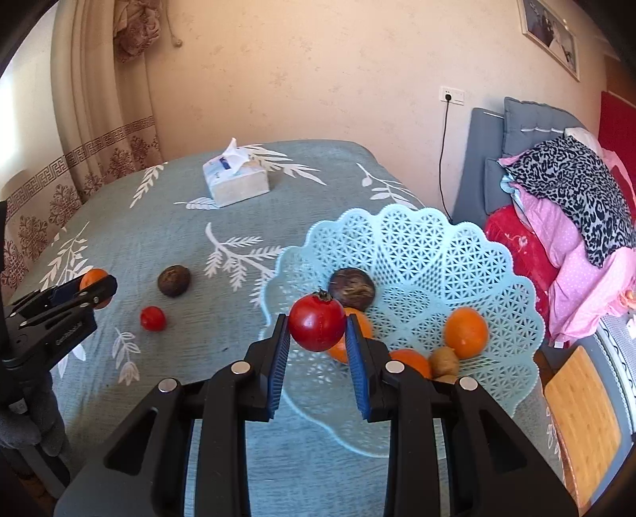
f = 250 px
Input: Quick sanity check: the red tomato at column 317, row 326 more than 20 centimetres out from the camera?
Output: no
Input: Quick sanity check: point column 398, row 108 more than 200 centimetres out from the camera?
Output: no
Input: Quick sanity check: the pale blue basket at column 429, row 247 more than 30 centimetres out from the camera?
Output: no
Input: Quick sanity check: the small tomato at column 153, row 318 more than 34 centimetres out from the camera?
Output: no
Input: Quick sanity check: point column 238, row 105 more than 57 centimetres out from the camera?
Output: yes
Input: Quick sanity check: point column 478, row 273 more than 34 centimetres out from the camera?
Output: no
